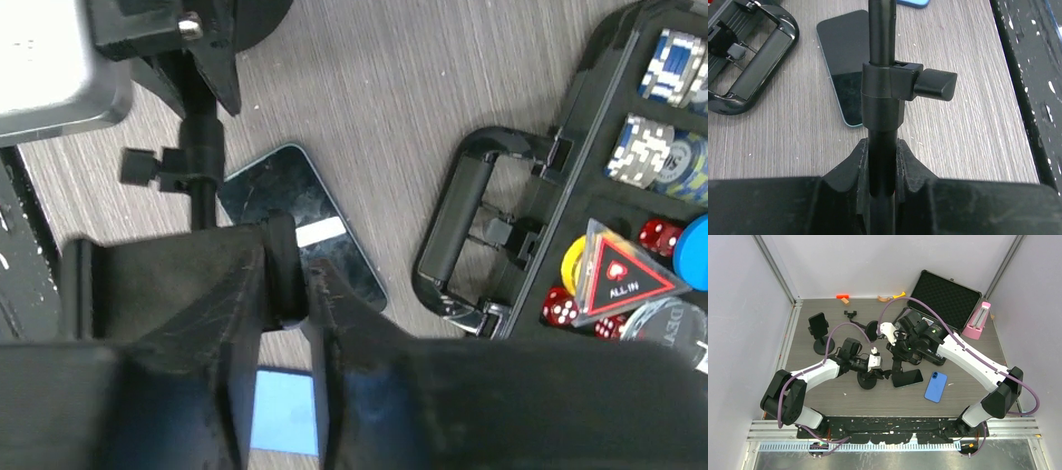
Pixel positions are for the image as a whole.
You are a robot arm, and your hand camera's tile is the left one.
What advance is still needed to bring the fingertips level with the red triangular chip at <615, 276>?
=> 79 mm
The gripper tips — how far from the open case at <599, 59>?
=> 274 mm
How far must I translate sideways so my jaws align with the red triangular chip at <615, 276>?
=> 211 mm to the right
